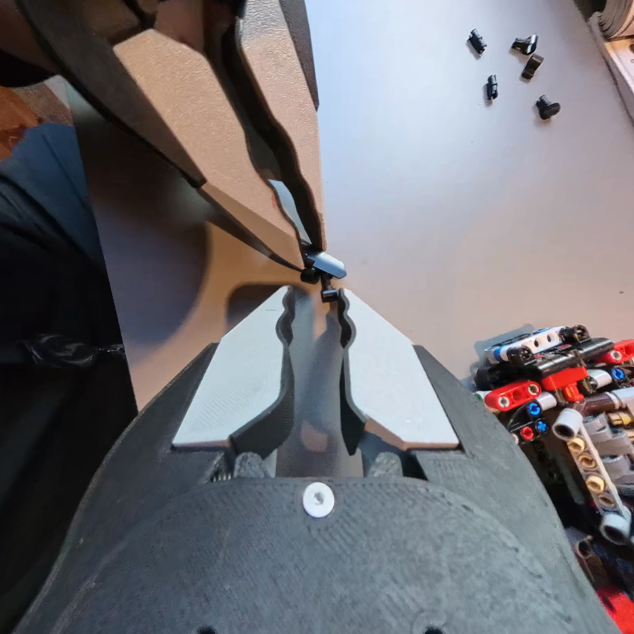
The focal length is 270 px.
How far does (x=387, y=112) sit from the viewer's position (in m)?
0.182

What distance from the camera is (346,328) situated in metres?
0.108

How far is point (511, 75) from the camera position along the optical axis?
0.640 ft

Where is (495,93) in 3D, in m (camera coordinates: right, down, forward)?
(0.123, -0.154, 0.183)

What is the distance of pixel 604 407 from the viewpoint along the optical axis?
121 mm

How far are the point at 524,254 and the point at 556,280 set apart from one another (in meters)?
0.025

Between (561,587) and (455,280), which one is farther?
(455,280)

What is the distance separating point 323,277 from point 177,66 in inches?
4.04

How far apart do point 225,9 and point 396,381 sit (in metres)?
0.149

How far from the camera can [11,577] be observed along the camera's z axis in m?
0.127

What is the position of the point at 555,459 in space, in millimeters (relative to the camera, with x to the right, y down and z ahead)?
(113, 67, 126)

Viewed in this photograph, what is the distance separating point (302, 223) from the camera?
14.8 cm

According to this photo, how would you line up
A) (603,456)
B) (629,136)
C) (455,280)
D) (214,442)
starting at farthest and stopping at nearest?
(629,136), (455,280), (603,456), (214,442)

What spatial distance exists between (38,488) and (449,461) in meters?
0.189

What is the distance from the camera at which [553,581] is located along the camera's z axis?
0.143ft

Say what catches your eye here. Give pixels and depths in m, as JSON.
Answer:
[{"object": "table", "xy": [446, 205], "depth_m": 0.172}, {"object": "thin black pin", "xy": [327, 286], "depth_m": 0.154}]

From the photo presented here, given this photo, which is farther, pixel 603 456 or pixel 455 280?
pixel 455 280

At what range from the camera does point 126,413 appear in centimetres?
17.6
